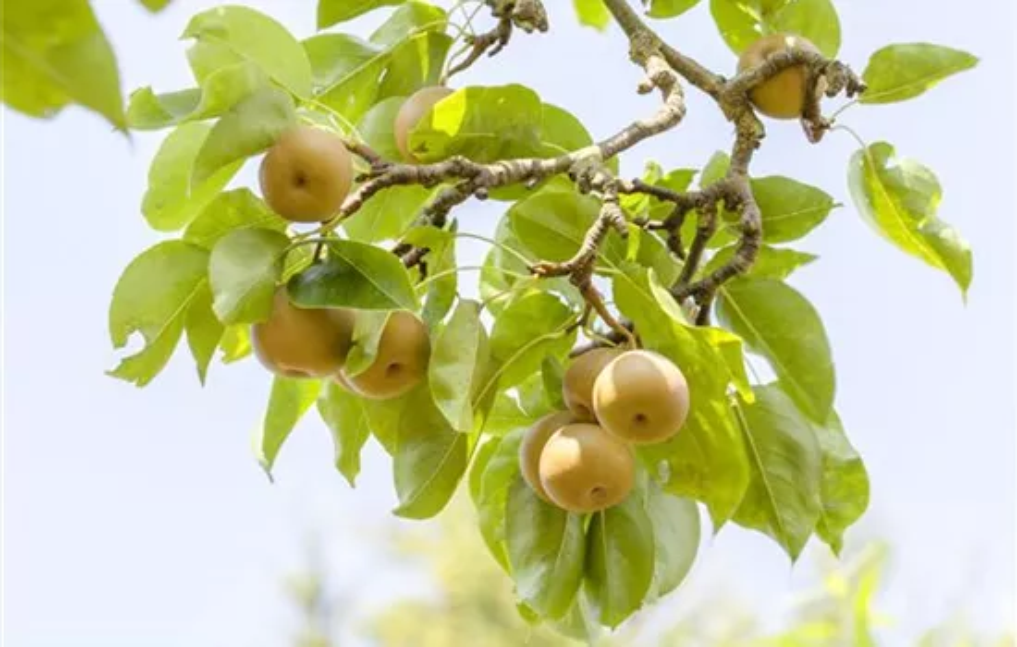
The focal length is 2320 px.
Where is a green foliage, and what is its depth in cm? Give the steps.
Pixel: (908, 209)
Endpoints: (858, 150), (969, 285)
Size in pixels = √((969 − 858)² + (285 − 150)²) = 175 px
Actual size ≈ 13.3 cm
Depth = focal length × actual size ÷ size in pixels = 2320 × 13.3 ÷ 175 = 176.3 cm
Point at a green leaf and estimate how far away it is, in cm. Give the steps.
Pixel: (709, 411)
Endpoints: (644, 268), (729, 518)
Size in pixels = √((729 − 644)² + (518 − 268)²) = 264 px
Actual size ≈ 18.3 cm
Depth = focal length × actual size ÷ size in pixels = 2320 × 18.3 ÷ 264 = 160.8 cm
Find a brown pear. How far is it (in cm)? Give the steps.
Pixel: (302, 339)
Endpoints: (252, 337), (350, 341)
Size in pixels = √((350 − 252)² + (341 − 337)²) = 98 px
Actual size ≈ 6.5 cm
Depth = focal length × actual size ÷ size in pixels = 2320 × 6.5 ÷ 98 = 153.9 cm
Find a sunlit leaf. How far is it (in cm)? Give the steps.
Pixel: (781, 470)
Endpoints: (771, 385), (792, 561)
Size in pixels = √((792 − 771)² + (561 − 385)²) = 177 px
Actual size ≈ 12.9 cm
Depth = focal length × actual size ÷ size in pixels = 2320 × 12.9 ÷ 177 = 169.1 cm
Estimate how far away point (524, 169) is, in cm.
161.7
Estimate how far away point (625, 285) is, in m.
1.615
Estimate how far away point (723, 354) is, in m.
1.557
